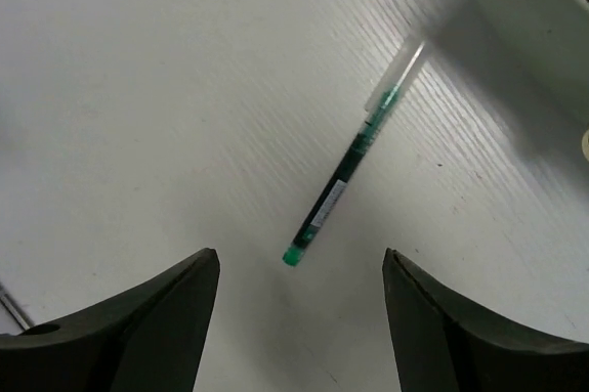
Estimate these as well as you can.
The axial distance from the jaws to the green pen at 342,182 is 0.072 m.
Counting only the direction the gripper points, the small pale label at 332,200 is ahead of the jaw tips by 0.067 m.
In the photo, the green pen at 342,182 is found to the right of the gripper.
To center on the small pale label at 332,200, the arm must translate right.
